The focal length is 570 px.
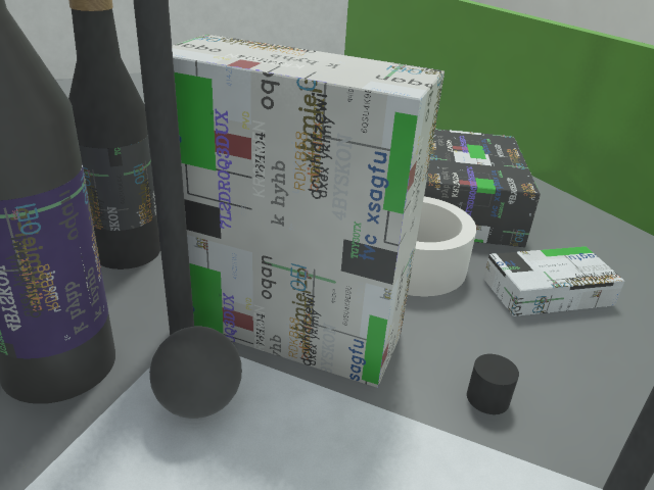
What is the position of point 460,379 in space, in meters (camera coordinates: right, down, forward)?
(0.097, 0.098, 0.420)

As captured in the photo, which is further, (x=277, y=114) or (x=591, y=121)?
(x=591, y=121)

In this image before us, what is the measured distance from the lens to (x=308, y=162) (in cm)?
34.0

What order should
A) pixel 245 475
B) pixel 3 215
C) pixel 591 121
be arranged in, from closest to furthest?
pixel 3 215 < pixel 245 475 < pixel 591 121

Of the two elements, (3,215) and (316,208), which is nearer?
(3,215)

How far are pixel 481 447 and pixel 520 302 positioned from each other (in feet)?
0.513

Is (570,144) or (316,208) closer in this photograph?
(316,208)

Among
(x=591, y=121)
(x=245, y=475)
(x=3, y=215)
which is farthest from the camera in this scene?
(x=591, y=121)

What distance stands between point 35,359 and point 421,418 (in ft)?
0.823

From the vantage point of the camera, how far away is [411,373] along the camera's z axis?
0.422 m

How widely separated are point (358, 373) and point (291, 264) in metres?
0.093

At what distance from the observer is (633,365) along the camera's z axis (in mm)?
443

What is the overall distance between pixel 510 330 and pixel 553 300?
50 millimetres

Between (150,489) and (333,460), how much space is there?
0.347ft

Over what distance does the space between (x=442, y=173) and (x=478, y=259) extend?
9.5 cm

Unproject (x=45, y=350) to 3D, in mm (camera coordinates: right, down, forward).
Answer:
(-174, 65, 356)

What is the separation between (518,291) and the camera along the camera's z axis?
0.475 meters

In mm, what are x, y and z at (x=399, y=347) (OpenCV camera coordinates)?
(56, 80, 445)

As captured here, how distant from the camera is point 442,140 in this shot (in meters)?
0.659

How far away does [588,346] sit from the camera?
46.0 cm

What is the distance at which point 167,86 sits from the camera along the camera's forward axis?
327 mm

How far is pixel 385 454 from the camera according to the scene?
352 millimetres

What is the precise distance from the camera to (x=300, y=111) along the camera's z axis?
0.325 meters
